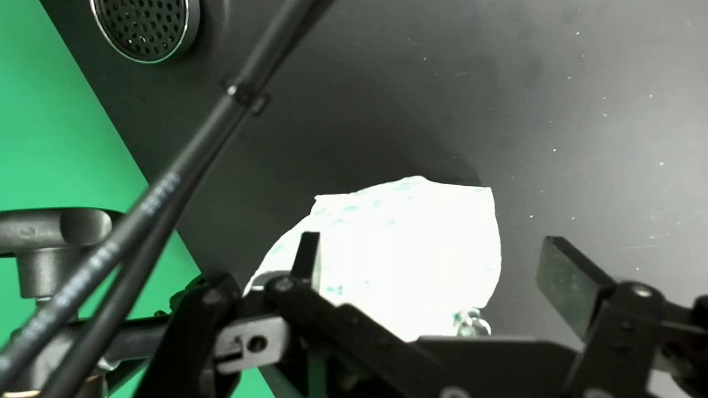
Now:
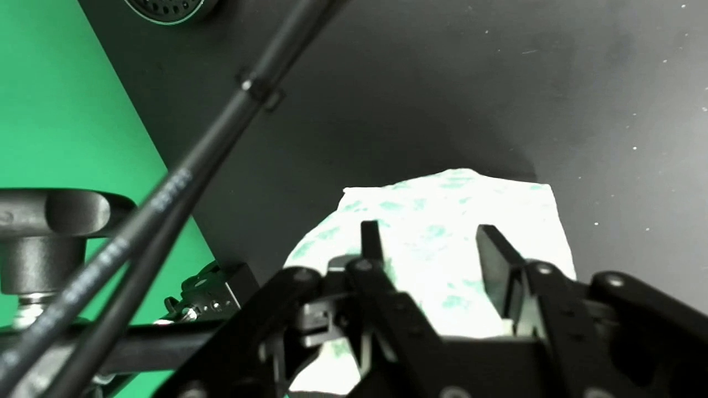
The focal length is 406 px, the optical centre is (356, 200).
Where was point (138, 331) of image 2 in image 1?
[136, 323]
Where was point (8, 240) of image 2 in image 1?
[27, 252]
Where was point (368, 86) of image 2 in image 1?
[329, 108]
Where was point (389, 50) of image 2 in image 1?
[344, 76]
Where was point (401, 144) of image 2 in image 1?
[361, 157]
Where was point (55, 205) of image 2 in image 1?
[67, 221]
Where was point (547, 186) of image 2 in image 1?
[488, 188]
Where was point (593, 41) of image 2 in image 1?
[511, 63]
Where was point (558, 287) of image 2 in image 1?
on the gripper
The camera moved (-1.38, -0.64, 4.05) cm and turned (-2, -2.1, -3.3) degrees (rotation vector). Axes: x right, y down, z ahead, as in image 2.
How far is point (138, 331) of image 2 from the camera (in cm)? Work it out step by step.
Match in image 1: (136, 323)
Lens distortion: small
Corrected for the turn = (136, 323) rotated by (2, 2.1, 3.3) degrees = (151, 293)
Disparity in y = 293 - 331 = -38 px
Pixels from centre = 293 - 200 = 93 px
Depth = (focal length × move down - pixels from centre × move ahead) / disparity = (406 × (-0.64) - 93 × 4.05) / (-38) = (-259.84 - 376.65) / (-38) = -636.49 / (-38) = 16.7 cm
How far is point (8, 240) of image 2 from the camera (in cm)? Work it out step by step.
Match in image 1: (27, 252)
Lens distortion: small
Corrected for the turn = (27, 252) rotated by (2, 2.1, 3.3) degrees = (50, 218)
Disparity in x = 50 - 8 = 42 px
Pixels from centre = 50 - 356 = -306 px
Depth = (focal length × move right - pixels from centre × move ahead) / disparity = (406 × (-1.38) - (-306) × 4.05) / 42 = (-560.28 - (-1239.3)) / 42 = 679.02 / 42 = 16.2 cm
